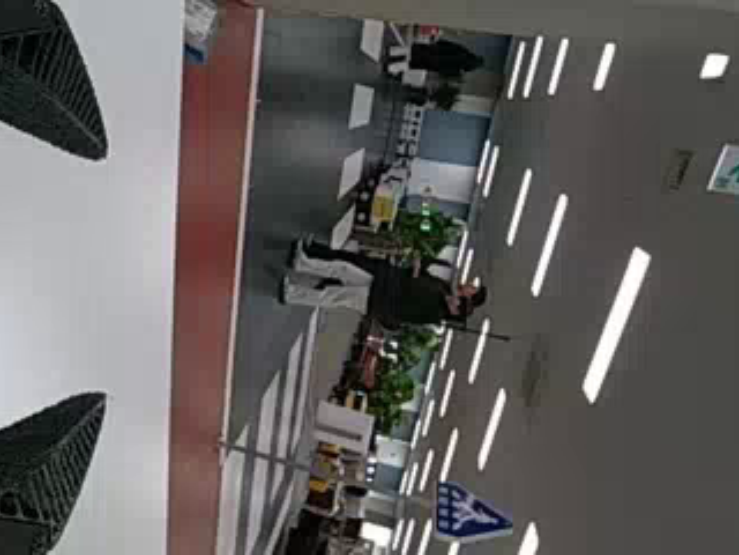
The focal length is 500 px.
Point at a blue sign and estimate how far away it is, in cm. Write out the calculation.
Location: (467, 521)
Edge pixels: (433, 509), (508, 519)
Apparent span = √((508 − 433)² + (519 − 509)²) = 76 px
Actual span ≈ 48.0 cm
Depth = focal length × actual span ÷ apparent span = 500 × 48.0 ÷ 76 = 315.8 cm
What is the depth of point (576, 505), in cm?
389.5
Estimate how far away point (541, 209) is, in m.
6.883
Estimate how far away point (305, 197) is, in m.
4.927
